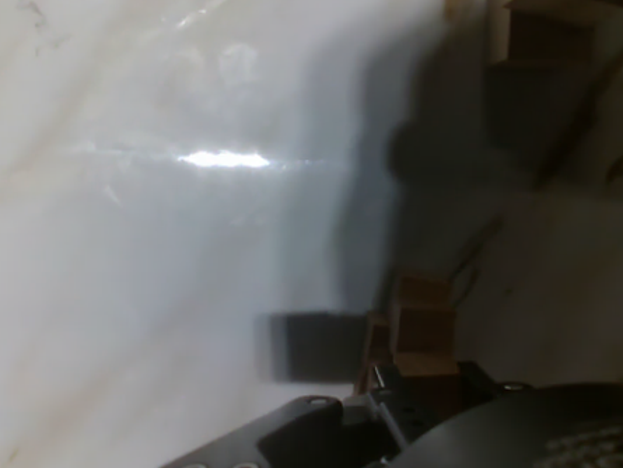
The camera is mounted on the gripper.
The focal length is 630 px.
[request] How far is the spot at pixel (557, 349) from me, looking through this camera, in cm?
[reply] Approximately 26.2cm
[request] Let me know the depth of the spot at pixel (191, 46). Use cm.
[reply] Approximately 24.2cm
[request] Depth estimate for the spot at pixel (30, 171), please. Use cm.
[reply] Approximately 24.7cm
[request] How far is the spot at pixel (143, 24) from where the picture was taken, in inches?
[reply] Approximately 9.5in
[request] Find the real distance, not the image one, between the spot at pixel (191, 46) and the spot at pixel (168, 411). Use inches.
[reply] Approximately 5.7in
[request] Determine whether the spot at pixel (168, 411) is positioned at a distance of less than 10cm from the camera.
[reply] No
